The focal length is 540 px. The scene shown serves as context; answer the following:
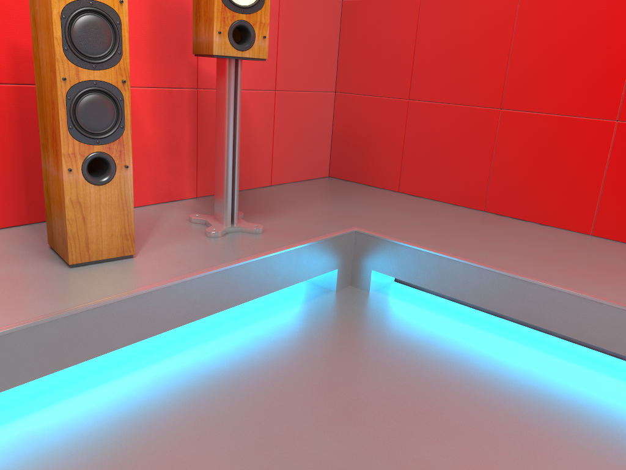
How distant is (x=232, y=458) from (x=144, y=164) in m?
1.44

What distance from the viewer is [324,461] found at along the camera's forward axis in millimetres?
1263

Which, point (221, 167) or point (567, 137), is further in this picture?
point (567, 137)

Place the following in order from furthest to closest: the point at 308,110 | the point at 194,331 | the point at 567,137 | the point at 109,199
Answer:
the point at 308,110
the point at 567,137
the point at 194,331
the point at 109,199

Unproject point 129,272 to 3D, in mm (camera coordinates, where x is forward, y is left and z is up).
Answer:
(1629, 552, -113)

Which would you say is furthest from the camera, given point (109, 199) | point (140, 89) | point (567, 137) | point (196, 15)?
point (567, 137)

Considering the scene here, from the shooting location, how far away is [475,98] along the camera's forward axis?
2630mm

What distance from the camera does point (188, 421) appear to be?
1370mm

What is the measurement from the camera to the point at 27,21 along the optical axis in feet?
6.03

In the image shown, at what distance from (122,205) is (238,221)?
562 mm

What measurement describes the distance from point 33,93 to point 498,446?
186cm

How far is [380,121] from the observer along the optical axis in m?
3.00

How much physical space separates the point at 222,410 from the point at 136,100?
1.37 m

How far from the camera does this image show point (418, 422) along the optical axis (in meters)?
1.43

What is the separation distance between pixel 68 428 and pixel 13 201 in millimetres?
991

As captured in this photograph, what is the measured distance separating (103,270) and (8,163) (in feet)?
2.05

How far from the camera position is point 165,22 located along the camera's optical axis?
87.8 inches

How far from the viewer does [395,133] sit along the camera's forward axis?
116 inches

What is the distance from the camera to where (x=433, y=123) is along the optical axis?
2796 mm

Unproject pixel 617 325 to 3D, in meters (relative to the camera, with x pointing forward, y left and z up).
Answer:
(1.65, -0.93, -0.28)

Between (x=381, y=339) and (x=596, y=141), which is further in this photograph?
(x=596, y=141)

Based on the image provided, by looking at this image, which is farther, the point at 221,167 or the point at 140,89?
the point at 140,89

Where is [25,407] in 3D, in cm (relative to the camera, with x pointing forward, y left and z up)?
(138, 73, -44)
